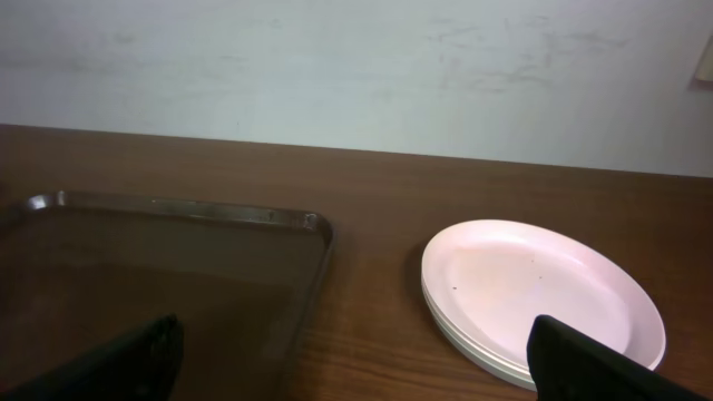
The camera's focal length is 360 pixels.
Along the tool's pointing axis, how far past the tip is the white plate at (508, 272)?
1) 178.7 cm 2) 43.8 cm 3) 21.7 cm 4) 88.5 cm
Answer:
3
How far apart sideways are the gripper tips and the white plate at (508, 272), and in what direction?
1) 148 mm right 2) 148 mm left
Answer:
1
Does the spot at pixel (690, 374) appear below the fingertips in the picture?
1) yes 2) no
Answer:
1
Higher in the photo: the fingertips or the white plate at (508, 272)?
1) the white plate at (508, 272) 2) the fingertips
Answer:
1
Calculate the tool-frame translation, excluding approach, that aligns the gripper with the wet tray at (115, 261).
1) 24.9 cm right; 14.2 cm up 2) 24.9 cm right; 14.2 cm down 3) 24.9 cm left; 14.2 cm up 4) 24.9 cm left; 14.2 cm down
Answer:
4
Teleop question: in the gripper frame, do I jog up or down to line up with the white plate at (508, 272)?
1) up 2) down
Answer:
2
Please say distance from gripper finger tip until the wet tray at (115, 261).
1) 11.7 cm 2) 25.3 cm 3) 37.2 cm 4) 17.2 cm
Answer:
3
